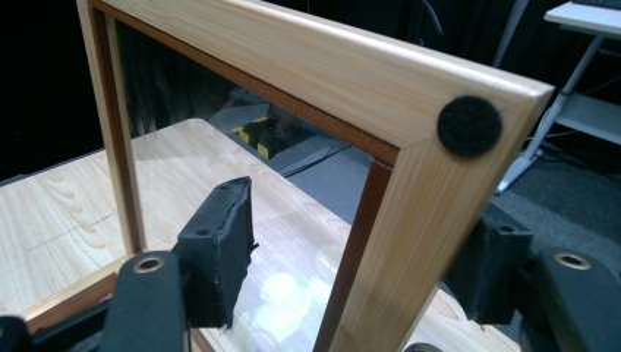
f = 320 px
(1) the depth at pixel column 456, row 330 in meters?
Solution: 0.32 metres
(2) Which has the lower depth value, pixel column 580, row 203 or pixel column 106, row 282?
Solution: pixel column 106, row 282
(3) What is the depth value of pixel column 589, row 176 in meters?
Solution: 1.57 metres
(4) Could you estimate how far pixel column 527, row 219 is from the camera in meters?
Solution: 1.33 metres
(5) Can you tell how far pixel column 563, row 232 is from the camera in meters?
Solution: 1.28 metres
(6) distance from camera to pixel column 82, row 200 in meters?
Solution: 0.44 metres
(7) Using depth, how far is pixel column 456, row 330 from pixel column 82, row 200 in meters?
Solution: 0.49 metres
